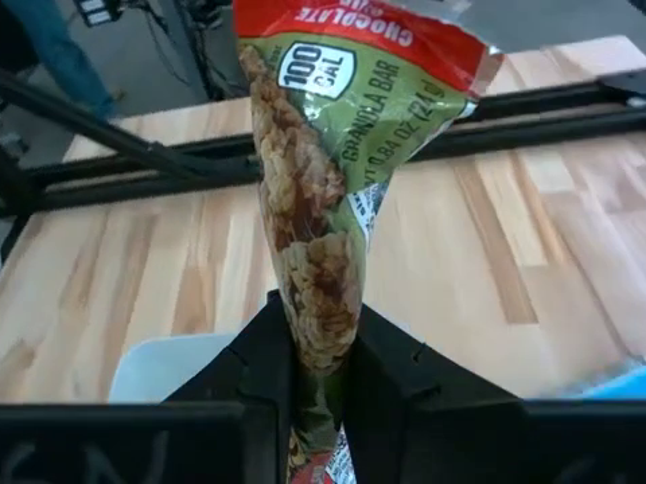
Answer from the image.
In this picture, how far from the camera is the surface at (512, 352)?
Estimated at 340mm.

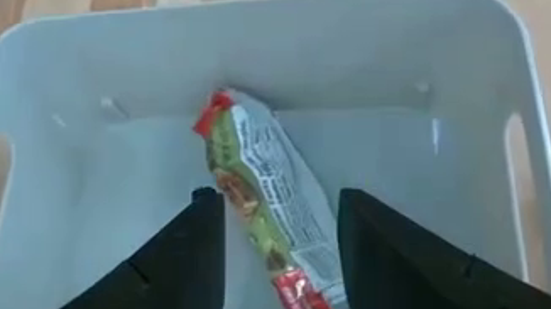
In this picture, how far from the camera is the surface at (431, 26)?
Estimated at 195mm.

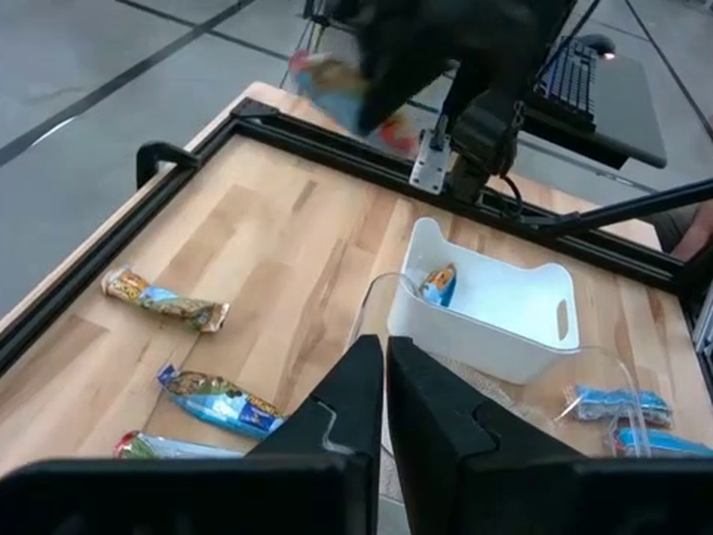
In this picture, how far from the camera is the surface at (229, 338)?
Estimated at 489mm.

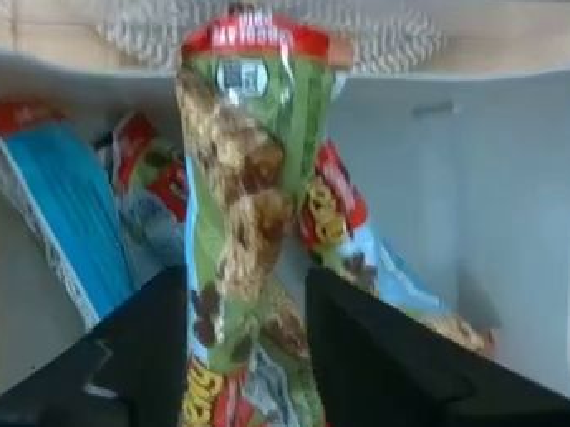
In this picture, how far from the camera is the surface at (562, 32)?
Estimated at 235mm.

